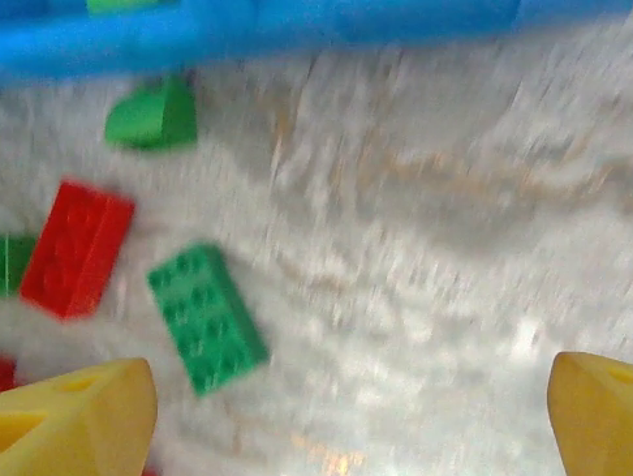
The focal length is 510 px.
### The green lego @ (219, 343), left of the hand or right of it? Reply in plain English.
The side of the gripper that the green lego @ (219, 343) is on is the left.

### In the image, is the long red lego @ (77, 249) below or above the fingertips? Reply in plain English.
The long red lego @ (77, 249) appears above the fingertips in the image.

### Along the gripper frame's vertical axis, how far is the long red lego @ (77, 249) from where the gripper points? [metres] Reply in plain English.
The up/down offset of the long red lego @ (77, 249) from the tool axis, in the gripper's own frame, is 0.060 metres down.

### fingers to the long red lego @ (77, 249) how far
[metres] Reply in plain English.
The straight-line distance between the gripper tips and the long red lego @ (77, 249) is 0.202 metres.

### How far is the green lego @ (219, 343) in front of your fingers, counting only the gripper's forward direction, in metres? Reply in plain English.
The remaining forward travel before the fingers are even with the green lego @ (219, 343) is 0.106 metres.

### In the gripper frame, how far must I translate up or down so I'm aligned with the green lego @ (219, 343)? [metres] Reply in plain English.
The TCP, moving up or down in gripper coordinates to center on the green lego @ (219, 343), needs to go 0.087 metres down.

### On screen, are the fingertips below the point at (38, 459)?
No.

